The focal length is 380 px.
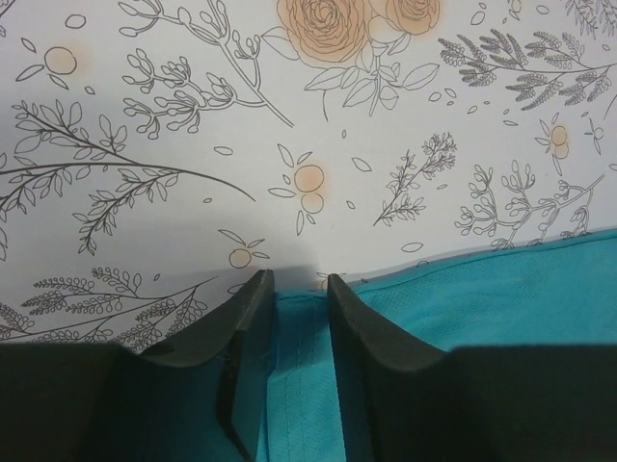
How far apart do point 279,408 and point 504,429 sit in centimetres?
14.4

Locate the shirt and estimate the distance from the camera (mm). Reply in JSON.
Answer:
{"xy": [501, 289], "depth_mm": 187}

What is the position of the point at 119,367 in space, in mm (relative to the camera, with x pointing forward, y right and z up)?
(34, -17, -12)

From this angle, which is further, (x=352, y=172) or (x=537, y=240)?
(x=537, y=240)

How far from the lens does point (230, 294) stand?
0.490 feet

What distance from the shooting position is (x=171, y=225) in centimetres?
13.9

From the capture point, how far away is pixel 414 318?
6.73 inches

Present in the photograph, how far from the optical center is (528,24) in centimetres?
17.9

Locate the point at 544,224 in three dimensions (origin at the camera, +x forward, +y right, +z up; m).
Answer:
(0.198, 0.128, 0.005)

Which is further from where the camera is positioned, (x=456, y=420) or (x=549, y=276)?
(x=549, y=276)

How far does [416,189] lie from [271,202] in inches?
2.66

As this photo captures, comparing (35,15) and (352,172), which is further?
(352,172)

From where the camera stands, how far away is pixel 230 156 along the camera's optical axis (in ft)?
0.469

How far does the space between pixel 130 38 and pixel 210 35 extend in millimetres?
27

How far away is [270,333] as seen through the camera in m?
0.142

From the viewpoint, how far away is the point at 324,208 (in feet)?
0.516

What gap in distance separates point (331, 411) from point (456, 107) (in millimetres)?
149

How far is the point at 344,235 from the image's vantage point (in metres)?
0.162
